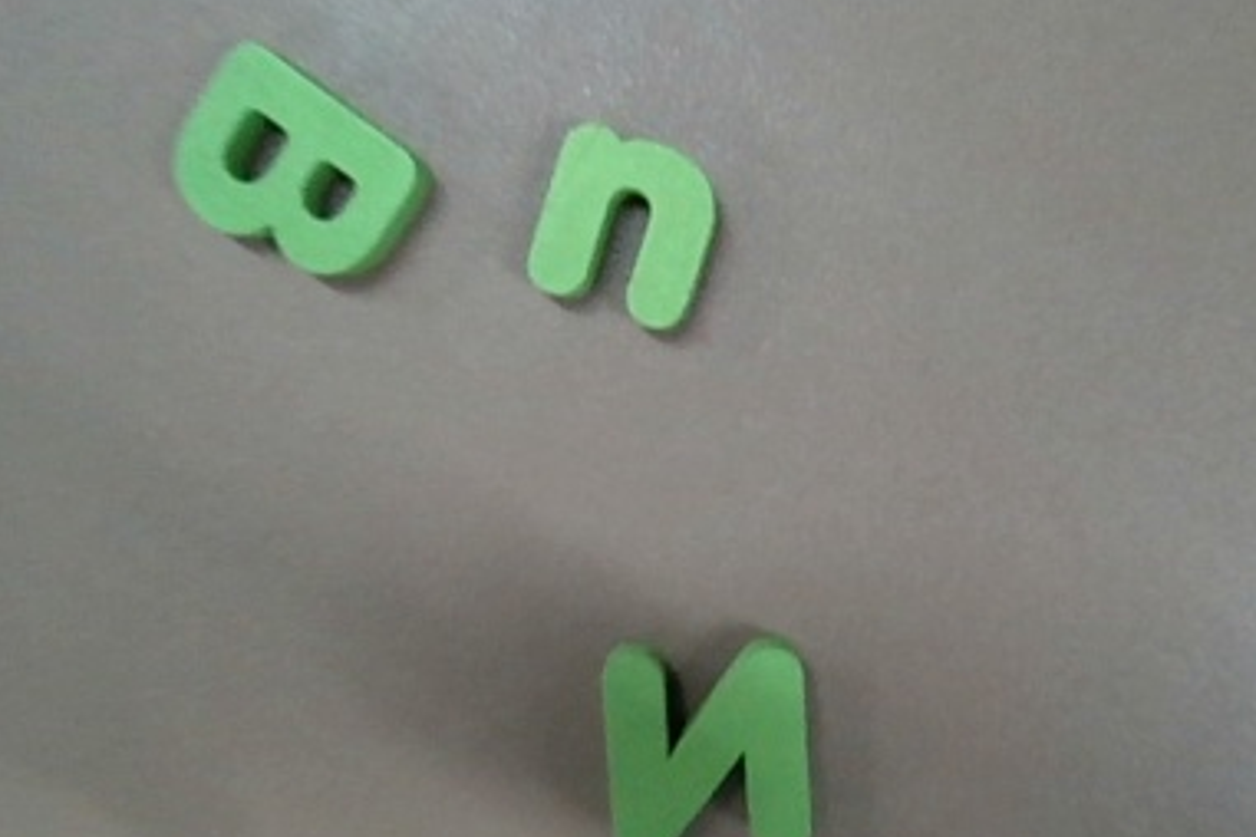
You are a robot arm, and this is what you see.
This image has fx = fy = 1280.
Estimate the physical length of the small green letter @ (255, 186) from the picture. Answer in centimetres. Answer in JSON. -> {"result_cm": 3.3}
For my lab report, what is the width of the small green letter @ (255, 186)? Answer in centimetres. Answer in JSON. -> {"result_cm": 2.3}
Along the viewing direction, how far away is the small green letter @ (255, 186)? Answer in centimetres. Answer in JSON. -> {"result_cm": 17.9}
